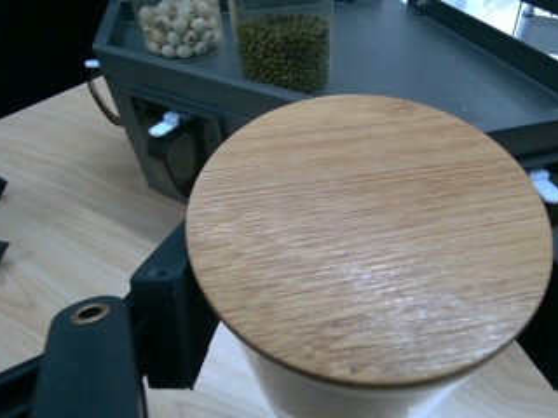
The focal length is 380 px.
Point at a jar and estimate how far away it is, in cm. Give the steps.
Location: (180, 23)
Opposite edges: (142, 29), (222, 29)
Size in pixels = 222 - 142 = 80 px
Real size ≈ 5.6 cm
Depth = focal length × real size / size in pixels = 380 × 5.6 / 80 = 26.6 cm
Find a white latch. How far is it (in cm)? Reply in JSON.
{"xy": [551, 195], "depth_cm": 18.9}
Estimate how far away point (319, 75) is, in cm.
23.6
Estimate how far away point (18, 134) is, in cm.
42.5
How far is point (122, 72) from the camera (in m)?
0.253
